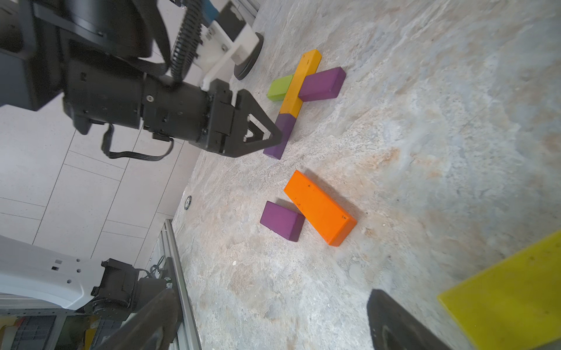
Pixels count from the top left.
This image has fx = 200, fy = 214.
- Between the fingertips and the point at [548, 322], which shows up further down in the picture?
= the point at [548, 322]
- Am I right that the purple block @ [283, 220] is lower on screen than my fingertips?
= nope
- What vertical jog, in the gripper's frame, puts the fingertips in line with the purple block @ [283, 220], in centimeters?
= 4.7 down
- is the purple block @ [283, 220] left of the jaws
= nope
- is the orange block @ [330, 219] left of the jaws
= nope
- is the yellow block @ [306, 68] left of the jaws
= nope
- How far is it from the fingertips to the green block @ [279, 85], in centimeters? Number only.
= 31.4
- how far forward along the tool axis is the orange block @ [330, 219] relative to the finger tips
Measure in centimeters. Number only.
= 8.5
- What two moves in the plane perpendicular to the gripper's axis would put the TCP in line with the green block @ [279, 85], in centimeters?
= 1.0 right, 8.0 up
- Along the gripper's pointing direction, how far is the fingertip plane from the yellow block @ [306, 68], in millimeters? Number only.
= 259
